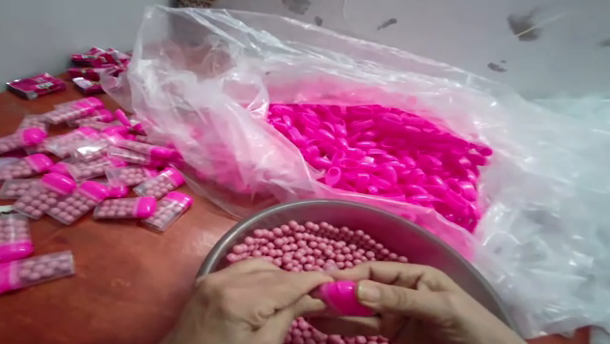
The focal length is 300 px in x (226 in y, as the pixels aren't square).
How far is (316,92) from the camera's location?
1.804 ft

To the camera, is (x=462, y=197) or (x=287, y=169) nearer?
(x=287, y=169)

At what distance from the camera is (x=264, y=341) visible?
0.539 feet

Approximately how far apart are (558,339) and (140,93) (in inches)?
27.68

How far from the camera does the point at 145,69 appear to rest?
0.422 meters

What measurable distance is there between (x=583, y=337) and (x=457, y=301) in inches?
17.51

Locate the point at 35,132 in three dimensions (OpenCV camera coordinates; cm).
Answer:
(-37.3, -7.3, 36.5)

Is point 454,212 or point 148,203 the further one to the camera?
point 454,212

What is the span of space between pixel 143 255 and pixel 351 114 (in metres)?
0.427

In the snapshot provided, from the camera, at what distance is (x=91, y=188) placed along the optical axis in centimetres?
34.3

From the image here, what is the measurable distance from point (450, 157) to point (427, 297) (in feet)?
1.249

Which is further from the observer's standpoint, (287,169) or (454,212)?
(454,212)

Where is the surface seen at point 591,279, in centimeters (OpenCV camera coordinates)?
(35.0, 17.7, 43.1)

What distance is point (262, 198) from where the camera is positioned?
412 millimetres

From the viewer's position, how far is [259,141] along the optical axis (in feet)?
1.313

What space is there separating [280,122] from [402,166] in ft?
0.674

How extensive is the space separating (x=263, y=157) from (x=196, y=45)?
313 mm

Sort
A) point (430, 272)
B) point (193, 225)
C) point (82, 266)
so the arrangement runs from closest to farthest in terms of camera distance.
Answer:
point (430, 272) < point (82, 266) < point (193, 225)

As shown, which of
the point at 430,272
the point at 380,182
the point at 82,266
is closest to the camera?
the point at 430,272

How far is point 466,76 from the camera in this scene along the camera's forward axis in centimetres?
52.8

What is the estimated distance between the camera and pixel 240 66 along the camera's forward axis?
0.485 meters

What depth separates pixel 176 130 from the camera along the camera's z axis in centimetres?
41.9

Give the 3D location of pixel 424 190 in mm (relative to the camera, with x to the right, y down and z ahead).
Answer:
(168, 34, 464)
